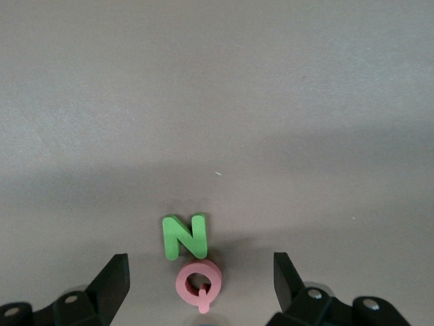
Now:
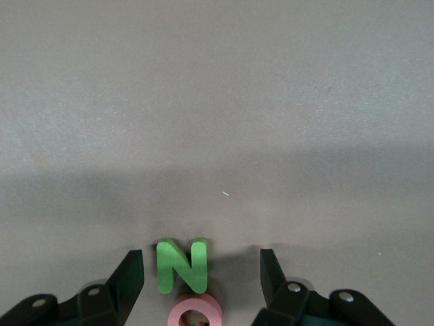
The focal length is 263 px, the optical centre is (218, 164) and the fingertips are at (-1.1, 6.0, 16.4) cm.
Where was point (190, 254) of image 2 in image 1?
[191, 227]
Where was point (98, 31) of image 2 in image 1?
[99, 38]
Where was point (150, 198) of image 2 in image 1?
[155, 181]
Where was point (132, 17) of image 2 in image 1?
[128, 24]
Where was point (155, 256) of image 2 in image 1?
[162, 229]
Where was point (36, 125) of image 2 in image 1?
[52, 124]
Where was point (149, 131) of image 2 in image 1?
[150, 123]
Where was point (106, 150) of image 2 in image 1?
[114, 142]
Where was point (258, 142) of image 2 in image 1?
[244, 128]
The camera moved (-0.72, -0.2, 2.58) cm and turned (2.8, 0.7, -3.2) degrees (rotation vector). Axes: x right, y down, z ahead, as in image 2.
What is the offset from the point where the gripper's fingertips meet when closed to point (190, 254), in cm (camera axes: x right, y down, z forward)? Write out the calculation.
Match in image 1: (191, 227)
Lens distortion: small
Corrected for the turn = (191, 227) rotated by (-2.8, -0.7, 3.2) degrees = (183, 239)
Shift in y = 239 − 254 = -15 px
Pixels from centre = 239 − 164 = 75 px
Depth = (focal length × move down − pixels from centre × move ahead) ÷ shift = (263 × (-0.2) − 75 × 2.58) ÷ (-15) = (-52.6 − 193.5) ÷ (-15) = -246.1 ÷ (-15) = 16.4 cm
Right of the camera = (x − centre x) × depth ÷ focal length = (190 − 218) × 16.4 ÷ 263 = -1.7 cm
Down from the camera = (y − centre y) × depth ÷ focal length = (254 − 164) × 16.4 ÷ 263 = 5.6 cm
Offset = (right, down, depth) − fingertips = (-1.7, 5.6, 16.4) − (-1.1, 6.0, 16.4) = (-0.6, -0.4, 0.0) cm
Would closing now pinch that exact spot? yes
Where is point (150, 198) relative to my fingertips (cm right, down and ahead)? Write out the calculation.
Match in image 1: (155, 181)
Lens distortion: small
Corrected for the turn = (155, 181) rotated by (-2.8, -0.7, 3.2) degrees = (150, 190)
Shift in y = 190 − 198 = -8 px, too small to triangulate
Depth ≈ 16.1 cm
Right of the camera = (x − centre x) × depth ÷ focal length = (150 − 218) × 16.1 ÷ 263 = -4.2 cm
Down from the camera = (y − centre y) × depth ÷ focal length = (198 − 164) × 16.1 ÷ 263 = 2.1 cm
Offset = (right, down, depth) − fingertips = (-4.2, 2.1, 16.1) − (-1.1, 6.0, 16.4) = (-3.1, -3.9, -0.3) cm
Would closing now pinch that exact spot? no
